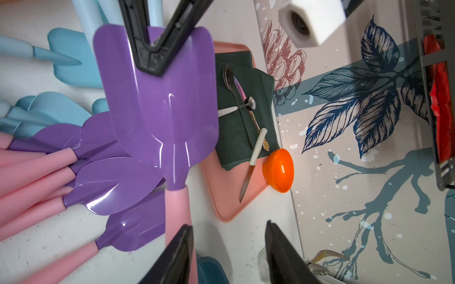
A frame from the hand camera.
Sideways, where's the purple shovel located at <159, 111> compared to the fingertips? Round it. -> Left: 5cm.
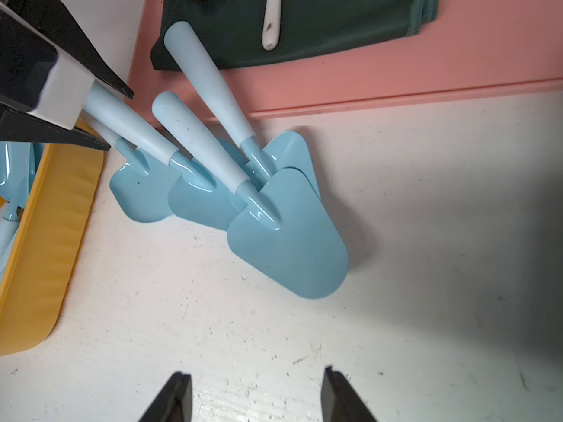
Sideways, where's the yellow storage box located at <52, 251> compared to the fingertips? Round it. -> Left: 19cm.
